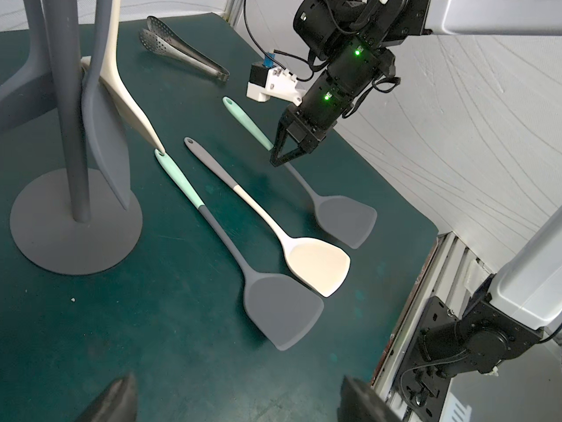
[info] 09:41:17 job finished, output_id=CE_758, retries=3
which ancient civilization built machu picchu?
the inca
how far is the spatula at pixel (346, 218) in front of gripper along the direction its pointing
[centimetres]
approximately 38.9 centimeters
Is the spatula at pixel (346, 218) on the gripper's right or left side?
right
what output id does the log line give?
CE_758
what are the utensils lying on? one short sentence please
they're lying on a dark green tabletop.
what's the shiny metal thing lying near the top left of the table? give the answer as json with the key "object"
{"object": "tongs"}
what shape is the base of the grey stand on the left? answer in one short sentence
the base is a flat, round disc.
